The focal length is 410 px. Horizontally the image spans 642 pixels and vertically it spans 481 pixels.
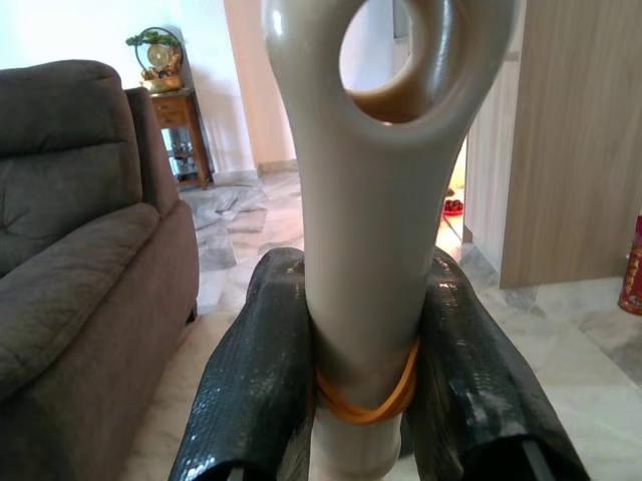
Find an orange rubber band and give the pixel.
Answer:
(365,416)

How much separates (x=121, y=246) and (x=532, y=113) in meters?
1.179

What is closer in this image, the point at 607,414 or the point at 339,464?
the point at 339,464

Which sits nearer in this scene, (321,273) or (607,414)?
(321,273)

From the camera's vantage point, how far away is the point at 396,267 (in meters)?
0.060

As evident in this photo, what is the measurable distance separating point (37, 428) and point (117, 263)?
349 mm

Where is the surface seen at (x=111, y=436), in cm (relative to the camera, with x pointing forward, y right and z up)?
(86.9, -45.1, -42.1)

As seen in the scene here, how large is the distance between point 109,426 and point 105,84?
2.753 ft

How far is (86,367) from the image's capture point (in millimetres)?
825

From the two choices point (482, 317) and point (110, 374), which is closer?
point (482, 317)

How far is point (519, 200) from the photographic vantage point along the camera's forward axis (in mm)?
1339

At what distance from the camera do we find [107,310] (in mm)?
868

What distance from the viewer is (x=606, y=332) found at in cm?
124.1

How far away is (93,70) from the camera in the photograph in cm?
106.5

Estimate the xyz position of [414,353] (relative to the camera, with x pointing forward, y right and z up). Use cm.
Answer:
(7.0, 1.6, -2.0)

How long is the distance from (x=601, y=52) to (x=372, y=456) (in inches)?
55.16

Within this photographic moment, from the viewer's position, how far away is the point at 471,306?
0.069 metres

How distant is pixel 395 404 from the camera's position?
0.231 feet
